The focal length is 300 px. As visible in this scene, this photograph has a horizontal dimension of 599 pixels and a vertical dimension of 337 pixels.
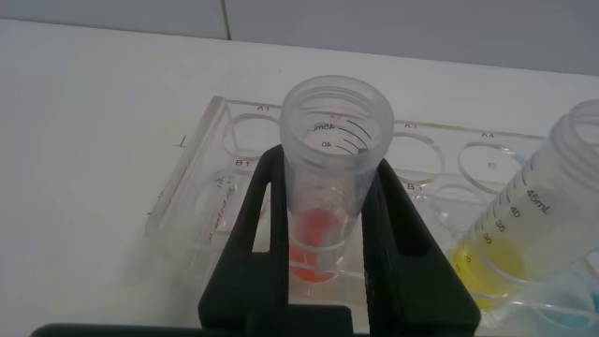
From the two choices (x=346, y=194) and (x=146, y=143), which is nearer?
(x=346, y=194)

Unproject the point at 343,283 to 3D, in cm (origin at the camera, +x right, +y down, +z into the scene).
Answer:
(2.6, 6.3, 17.2)

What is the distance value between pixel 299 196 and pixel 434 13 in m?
0.246

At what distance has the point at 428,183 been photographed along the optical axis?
213mm

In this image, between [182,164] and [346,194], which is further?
[182,164]

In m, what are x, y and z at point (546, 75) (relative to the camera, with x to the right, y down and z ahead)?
(0.239, -0.093, 0.289)

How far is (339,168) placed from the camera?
3.85 inches

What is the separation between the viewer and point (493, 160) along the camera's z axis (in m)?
0.228

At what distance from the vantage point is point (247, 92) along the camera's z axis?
0.268 meters

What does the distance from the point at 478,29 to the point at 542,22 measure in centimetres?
4.9

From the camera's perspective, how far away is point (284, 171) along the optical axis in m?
0.113

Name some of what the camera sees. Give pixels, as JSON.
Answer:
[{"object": "clear tube rack", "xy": [210, 159]}]

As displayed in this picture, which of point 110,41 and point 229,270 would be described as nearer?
point 229,270

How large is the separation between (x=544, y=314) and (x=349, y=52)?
256mm

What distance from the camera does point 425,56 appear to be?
300 millimetres

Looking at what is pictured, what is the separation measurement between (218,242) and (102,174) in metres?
0.103

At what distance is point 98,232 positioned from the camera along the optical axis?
0.186 metres

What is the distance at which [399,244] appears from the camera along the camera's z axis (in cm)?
8.5
